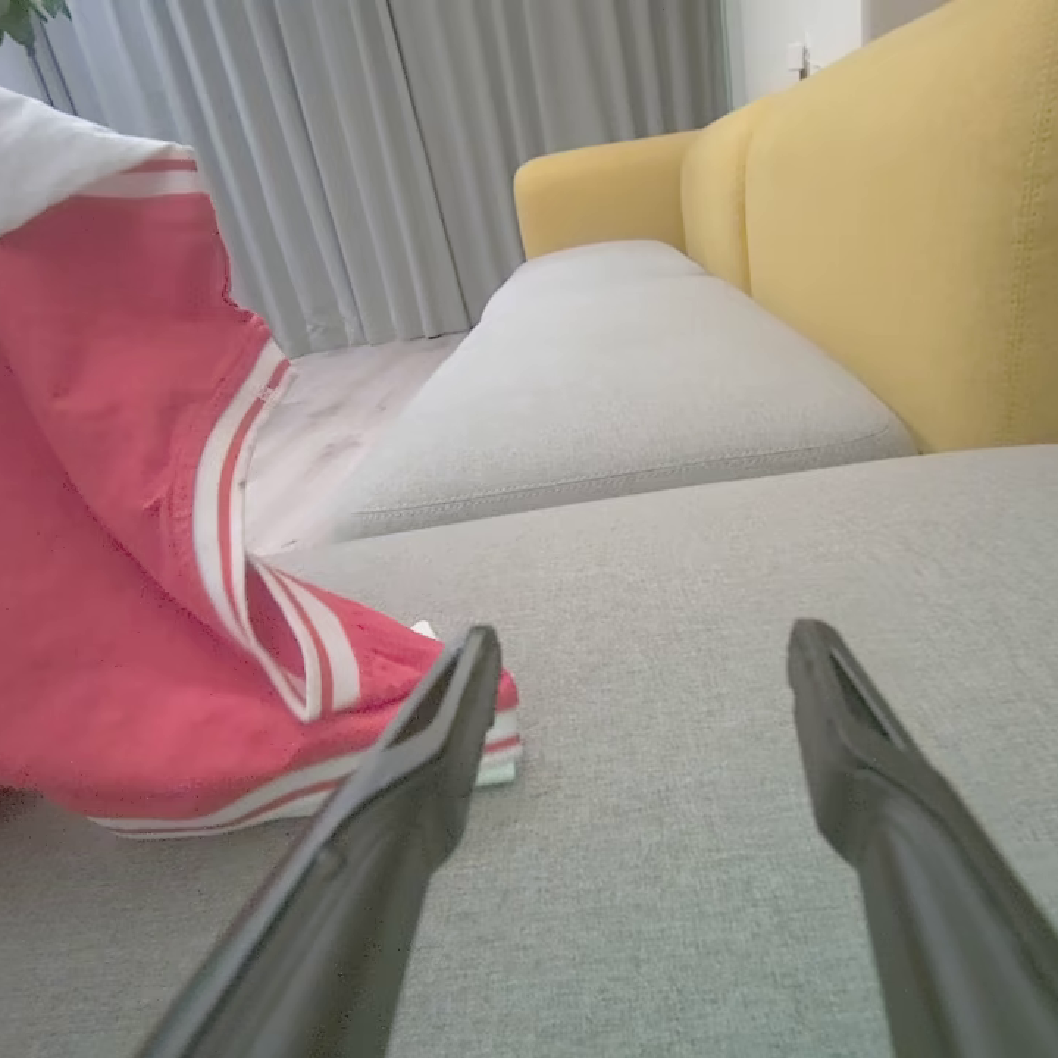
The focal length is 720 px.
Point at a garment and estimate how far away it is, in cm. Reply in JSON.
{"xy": [16, 622], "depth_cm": 22.2}
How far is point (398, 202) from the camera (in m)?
3.447
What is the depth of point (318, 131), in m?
3.294
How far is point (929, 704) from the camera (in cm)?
25.6
